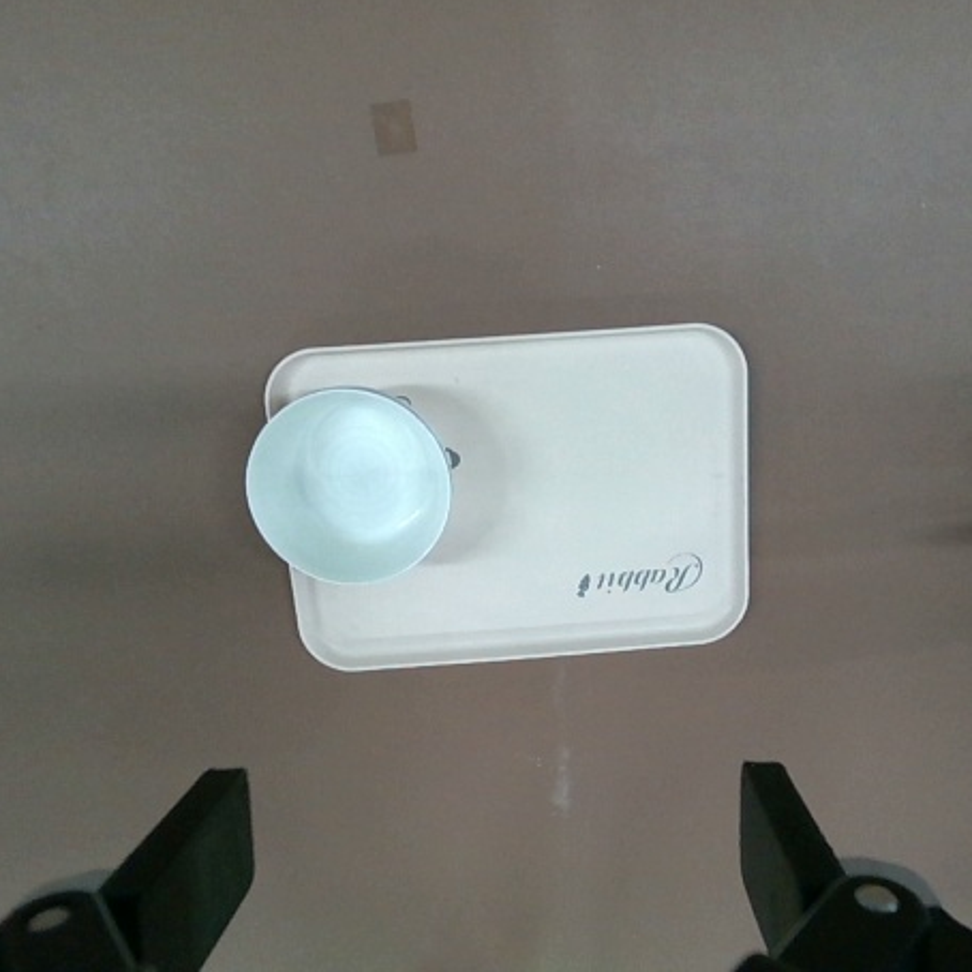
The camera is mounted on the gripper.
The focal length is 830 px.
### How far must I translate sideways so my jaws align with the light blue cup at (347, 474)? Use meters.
left 0.12

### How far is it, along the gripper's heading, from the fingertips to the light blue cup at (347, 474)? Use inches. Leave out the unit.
14

